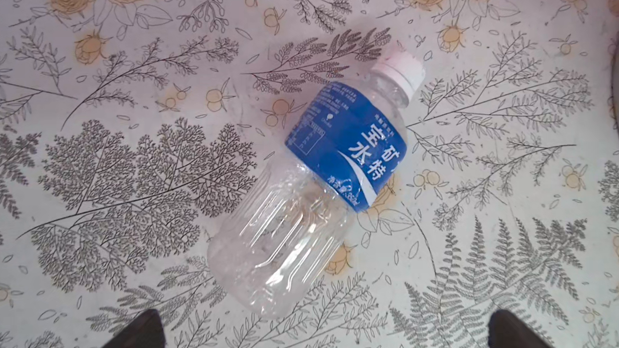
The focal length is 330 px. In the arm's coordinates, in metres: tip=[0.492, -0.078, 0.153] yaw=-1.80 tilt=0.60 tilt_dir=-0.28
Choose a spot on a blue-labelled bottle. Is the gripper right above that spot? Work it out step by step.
Blue-labelled bottle: at (275, 245)
Where the gripper would land: (319, 245)
Error right in the picture ≈ -0.030 m
Error up in the picture ≈ 0.001 m
Picture right, in the arm's axes = (cos(yaw), sin(yaw)) = (cos(-1.80), sin(-1.80)) = (-0.227, -0.974)
Picture up, in the arm's axes = (-sin(yaw), cos(yaw)) = (0.974, -0.227)
Move = error right * picture right + error up * picture up = -0.030 * (-0.227, -0.974) + 0.001 * (0.974, -0.227) = (0.008, 0.029) m
New position = tip + move = (0.492, -0.078) + (0.008, 0.029) = (0.500, -0.049) m
Length of the move = sqrt(0.008^2 + 0.029^2) = 0.030 m
Lined up (within 0.02 m)? 0.030 >= 0.02, so no
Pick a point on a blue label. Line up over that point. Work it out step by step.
Blue label: at (345, 139)
Where the gripper would land: (319, 245)
Error right in the picture ≈ 0.013 m
Error up in the picture ≈ 0.060 m
Picture right, in the arm's axes = (cos(yaw), sin(yaw)) = (cos(-1.80), sin(-1.80)) = (-0.227, -0.974)
Picture up, in the arm's axes = (-sin(yaw), cos(yaw)) = (0.974, -0.227)
Move = error right * picture right + error up * picture up = 0.013 * (-0.227, -0.974) + 0.060 * (0.974, -0.227) = (0.055, -0.026) m
New position = tip + move = (0.492, -0.078) + (0.055, -0.026) = (0.547, -0.104) m
Length of the move = sqrt(0.055^2 + (-0.026)^2) = 0.061 m
Already lined up (within 0.02 m)? 0.061 >= 0.02, so no
